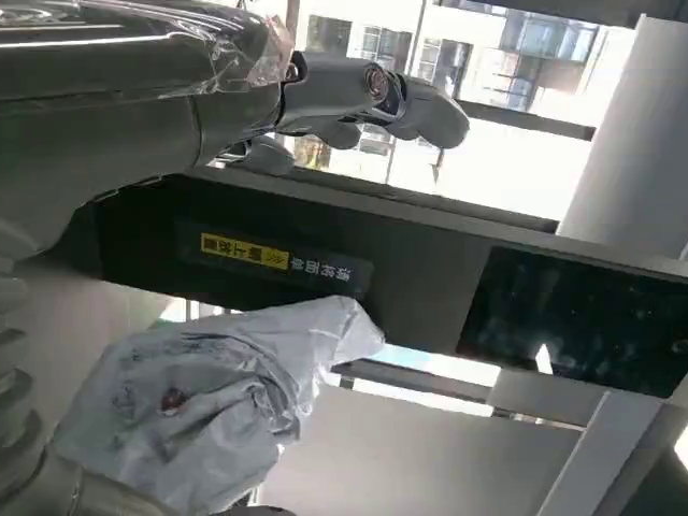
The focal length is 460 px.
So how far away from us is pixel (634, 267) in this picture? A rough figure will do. around 42 cm
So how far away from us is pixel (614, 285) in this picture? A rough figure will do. around 43 cm
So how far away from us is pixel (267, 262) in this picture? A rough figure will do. around 49 cm
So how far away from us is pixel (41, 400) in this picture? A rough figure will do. around 45 cm
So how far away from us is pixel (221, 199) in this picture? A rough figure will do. around 46 cm
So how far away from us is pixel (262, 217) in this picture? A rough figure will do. around 46 cm
